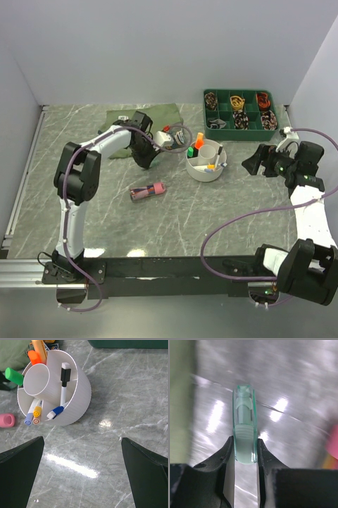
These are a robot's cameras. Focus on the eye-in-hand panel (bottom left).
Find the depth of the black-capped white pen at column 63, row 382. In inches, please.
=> about 9.7 in
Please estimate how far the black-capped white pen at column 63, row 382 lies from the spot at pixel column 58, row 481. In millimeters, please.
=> about 233 mm
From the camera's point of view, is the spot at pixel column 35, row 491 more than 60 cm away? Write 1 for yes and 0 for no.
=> 0
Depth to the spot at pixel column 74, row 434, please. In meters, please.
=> about 0.336 m
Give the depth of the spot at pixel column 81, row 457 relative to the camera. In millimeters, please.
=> about 320 mm
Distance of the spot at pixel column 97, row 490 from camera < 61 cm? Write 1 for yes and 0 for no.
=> 1
